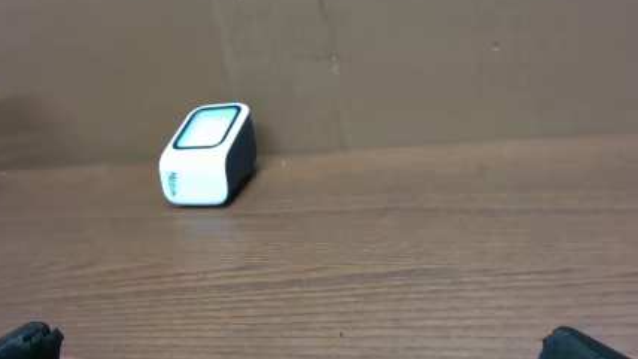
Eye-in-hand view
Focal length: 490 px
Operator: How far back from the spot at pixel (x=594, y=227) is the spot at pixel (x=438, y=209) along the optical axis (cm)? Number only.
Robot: 6.9
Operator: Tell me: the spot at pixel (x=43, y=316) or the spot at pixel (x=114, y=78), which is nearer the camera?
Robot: spot at pixel (x=43, y=316)
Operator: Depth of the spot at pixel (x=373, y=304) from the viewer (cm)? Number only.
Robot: 37.4
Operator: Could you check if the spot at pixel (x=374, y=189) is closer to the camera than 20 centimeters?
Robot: No
